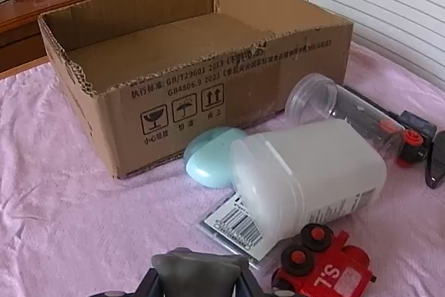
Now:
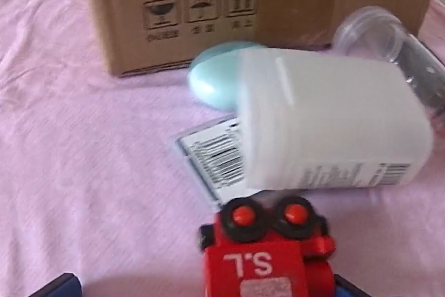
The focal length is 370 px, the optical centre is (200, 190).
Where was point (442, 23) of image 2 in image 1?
[358, 61]
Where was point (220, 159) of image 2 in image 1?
[240, 228]
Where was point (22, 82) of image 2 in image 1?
[34, 198]
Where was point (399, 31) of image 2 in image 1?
[332, 88]
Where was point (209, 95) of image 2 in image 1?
[207, 179]
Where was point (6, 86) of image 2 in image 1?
[20, 204]
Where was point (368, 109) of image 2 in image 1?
[338, 162]
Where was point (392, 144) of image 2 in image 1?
[360, 181]
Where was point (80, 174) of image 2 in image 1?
[128, 266]
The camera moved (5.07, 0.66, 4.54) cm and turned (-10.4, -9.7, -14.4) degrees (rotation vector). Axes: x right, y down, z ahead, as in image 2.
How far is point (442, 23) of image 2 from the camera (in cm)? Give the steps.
In image 1: (358, 61)
Lens distortion: too large to triangulate
Estimated depth ≈ 29.1 cm
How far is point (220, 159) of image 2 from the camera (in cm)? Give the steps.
In image 1: (240, 228)
Lens distortion: small
With the camera's turn undone = (240, 228) rotated by (10.4, 9.7, 14.4) degrees = (302, 178)
Shift in x = 302 - 220 = 82 px
Pixels from centre = 302 - 200 = 102 px
Depth = (focal length × move right - pixels from centre × move ahead) / shift = (370 × 5.07 - 102 × 4.54) / 82 = (1875.9 - 463.08) / 82 = 1412.82 / 82 = 17.2 cm
